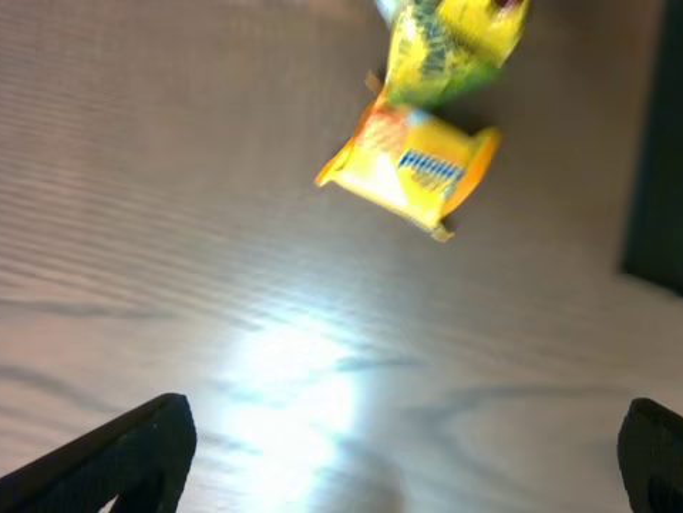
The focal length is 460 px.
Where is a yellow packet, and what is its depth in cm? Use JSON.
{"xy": [410, 163], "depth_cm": 23.3}
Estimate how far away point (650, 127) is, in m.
0.247
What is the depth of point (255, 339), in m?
0.270
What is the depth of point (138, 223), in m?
0.263
